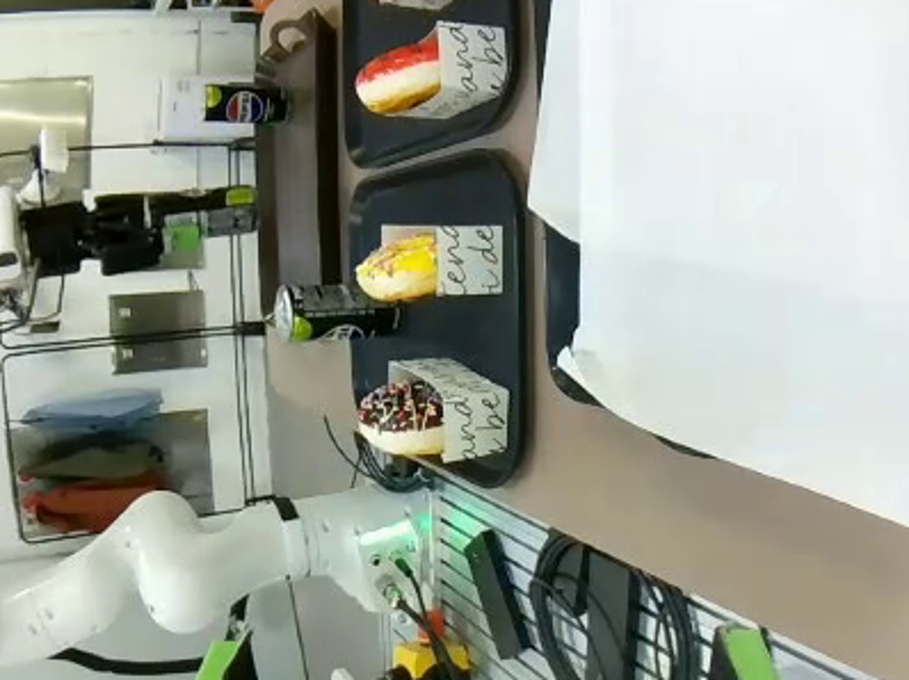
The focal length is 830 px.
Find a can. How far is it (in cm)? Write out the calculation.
Pixel: (334, 311)
Endpoints: (272, 314), (397, 309)
Size in the image = sqrt((397 - 272)^2 + (314 - 309)^2) = 125 px
True size: about 12.0 cm
Depth = focal length * true size / size in the image = 830 * 12.0 / 125 = 79.7 cm
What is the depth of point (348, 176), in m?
0.881
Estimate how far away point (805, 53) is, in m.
0.326
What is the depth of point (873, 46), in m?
0.290
